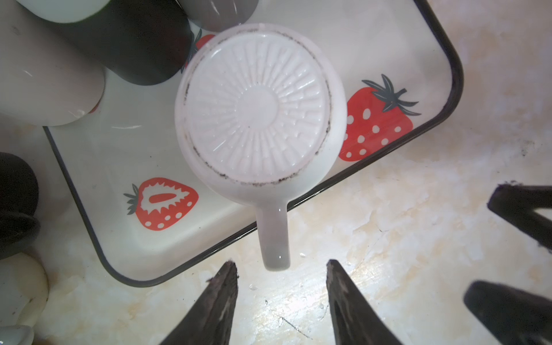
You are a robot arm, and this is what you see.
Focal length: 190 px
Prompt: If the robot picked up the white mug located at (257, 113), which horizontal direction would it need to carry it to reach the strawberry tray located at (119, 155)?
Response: Left

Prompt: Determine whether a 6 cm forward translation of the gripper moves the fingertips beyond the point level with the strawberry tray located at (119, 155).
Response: No

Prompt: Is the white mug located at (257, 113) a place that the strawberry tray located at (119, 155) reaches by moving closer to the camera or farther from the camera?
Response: Closer

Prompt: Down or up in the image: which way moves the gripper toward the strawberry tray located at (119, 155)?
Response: Up

